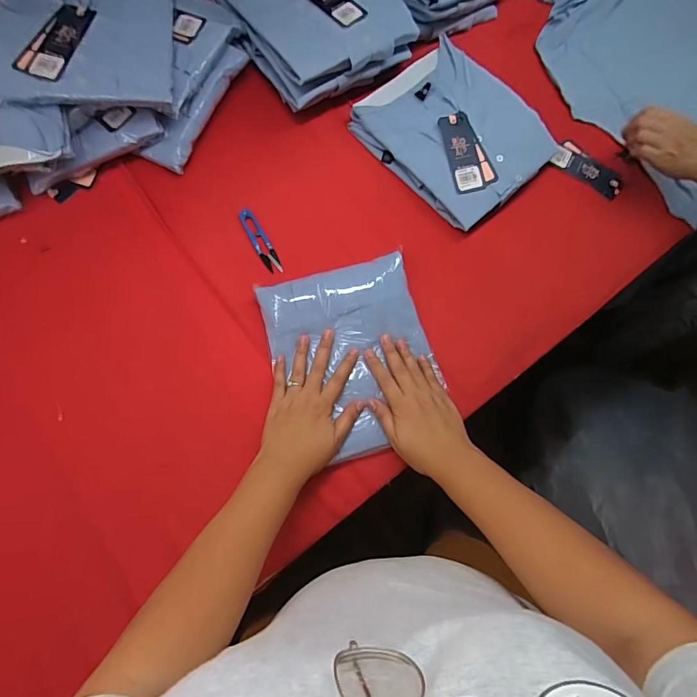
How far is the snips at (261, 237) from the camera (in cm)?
62.0
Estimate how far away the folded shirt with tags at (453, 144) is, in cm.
65.2
